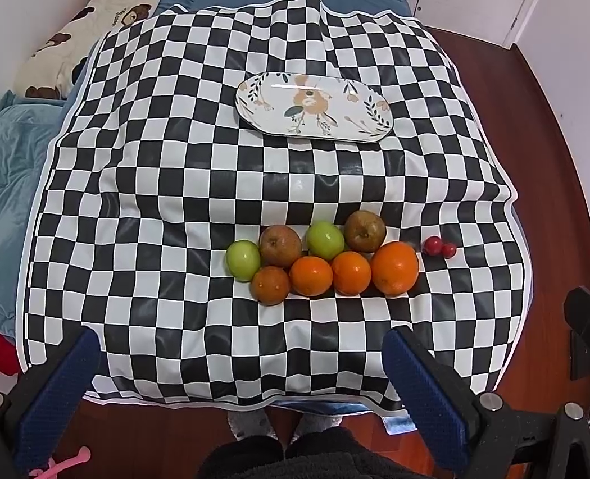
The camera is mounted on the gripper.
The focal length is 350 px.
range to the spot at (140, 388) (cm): 44.5
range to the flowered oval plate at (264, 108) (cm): 55.9
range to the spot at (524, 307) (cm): 50.0
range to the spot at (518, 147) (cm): 158.1
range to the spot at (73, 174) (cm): 49.7
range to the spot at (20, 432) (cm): 5.7
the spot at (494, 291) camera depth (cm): 49.8
